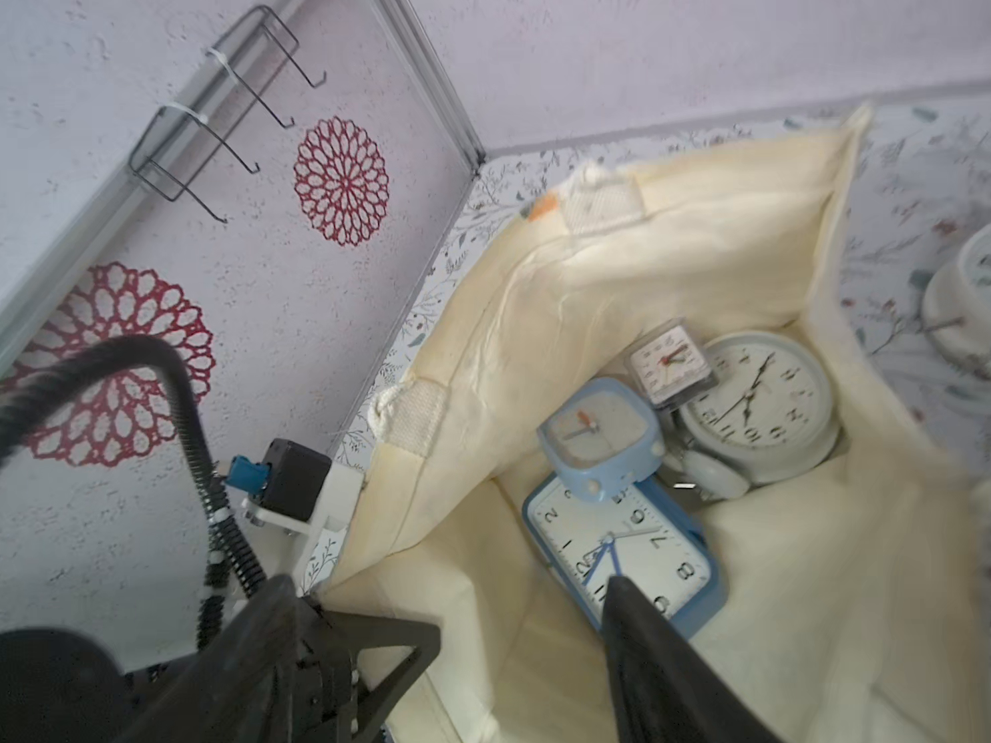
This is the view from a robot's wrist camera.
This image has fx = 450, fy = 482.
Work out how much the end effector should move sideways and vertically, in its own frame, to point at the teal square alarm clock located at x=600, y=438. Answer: right 12.4cm, down 14.2cm
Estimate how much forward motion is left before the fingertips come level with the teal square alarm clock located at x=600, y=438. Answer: approx. 24.5cm
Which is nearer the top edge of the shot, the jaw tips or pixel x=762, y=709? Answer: the jaw tips
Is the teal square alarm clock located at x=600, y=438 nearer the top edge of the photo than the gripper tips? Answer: yes
